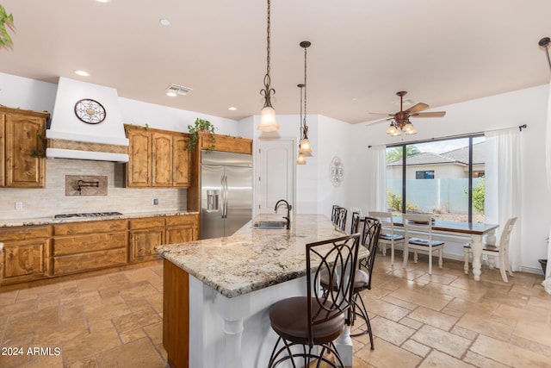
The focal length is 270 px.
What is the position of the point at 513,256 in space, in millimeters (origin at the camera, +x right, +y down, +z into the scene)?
(3633, 1104, 4062)

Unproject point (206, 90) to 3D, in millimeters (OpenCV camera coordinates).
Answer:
(-1070, -1449, 4109)

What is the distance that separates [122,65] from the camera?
3.29 meters

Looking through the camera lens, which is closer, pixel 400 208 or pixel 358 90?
pixel 358 90

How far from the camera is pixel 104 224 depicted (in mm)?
3844

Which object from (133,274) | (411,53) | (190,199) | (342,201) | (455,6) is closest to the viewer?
(455,6)

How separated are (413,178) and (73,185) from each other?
6.08 metres

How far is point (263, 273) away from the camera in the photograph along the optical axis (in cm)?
133

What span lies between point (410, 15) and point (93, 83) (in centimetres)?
411

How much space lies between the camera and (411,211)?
545cm

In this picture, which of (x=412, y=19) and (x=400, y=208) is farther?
(x=400, y=208)

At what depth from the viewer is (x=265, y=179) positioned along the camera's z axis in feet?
18.1

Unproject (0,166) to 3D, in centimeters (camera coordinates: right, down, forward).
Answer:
(-343, -21, 332)

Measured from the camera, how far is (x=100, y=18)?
2.38m

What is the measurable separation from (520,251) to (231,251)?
15.3 feet

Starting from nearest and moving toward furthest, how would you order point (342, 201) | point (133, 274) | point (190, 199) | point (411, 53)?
point (411, 53) < point (133, 274) < point (190, 199) < point (342, 201)

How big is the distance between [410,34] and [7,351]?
14.6 ft

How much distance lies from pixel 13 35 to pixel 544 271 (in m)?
7.07

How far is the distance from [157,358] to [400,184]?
17.2ft

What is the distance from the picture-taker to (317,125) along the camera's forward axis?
18.0 feet

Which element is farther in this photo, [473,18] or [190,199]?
[190,199]

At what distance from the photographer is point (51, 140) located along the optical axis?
351cm

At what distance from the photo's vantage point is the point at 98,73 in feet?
11.6
